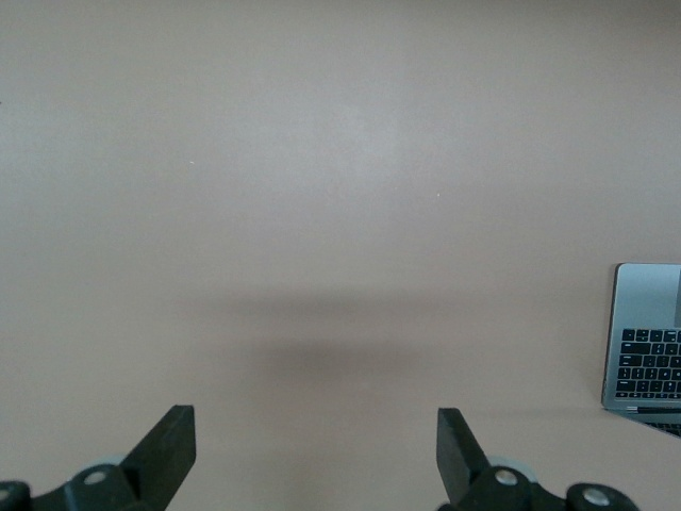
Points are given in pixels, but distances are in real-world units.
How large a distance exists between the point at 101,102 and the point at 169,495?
1.816 ft

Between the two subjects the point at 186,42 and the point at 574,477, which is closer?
the point at 186,42

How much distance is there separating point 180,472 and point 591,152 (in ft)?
1.954

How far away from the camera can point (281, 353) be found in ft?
1.876

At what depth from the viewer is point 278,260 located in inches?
21.89

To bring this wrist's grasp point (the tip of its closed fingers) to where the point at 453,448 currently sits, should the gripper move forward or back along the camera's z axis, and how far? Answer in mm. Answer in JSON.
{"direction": "back", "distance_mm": 38}

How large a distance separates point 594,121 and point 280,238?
1.448ft

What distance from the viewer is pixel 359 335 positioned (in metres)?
0.569

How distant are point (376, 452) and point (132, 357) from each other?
37.0 centimetres

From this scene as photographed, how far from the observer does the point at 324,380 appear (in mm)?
577

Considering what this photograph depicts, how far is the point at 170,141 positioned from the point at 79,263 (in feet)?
0.686

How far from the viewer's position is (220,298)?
56.2 cm

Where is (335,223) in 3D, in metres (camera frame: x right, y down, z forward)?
(-0.011, -0.049, 0.550)

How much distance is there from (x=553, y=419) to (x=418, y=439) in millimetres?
196

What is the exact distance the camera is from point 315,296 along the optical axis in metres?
0.562

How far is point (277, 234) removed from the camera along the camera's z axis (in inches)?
21.72

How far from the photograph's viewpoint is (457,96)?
0.531 metres

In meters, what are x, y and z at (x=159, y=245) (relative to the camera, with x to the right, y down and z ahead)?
(-0.249, -0.020, 0.553)

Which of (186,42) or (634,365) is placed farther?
(634,365)

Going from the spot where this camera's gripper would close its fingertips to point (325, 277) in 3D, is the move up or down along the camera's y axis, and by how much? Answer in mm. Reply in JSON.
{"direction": "up", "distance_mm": 39}

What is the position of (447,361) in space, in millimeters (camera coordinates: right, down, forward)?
(145, 141, 574)

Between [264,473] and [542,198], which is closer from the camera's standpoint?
[542,198]

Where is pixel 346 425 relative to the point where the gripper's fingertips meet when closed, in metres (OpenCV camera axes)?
(0.014, 0.173, 0.421)

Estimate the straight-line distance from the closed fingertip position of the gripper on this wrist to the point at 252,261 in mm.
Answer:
412

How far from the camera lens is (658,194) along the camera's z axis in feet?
1.802
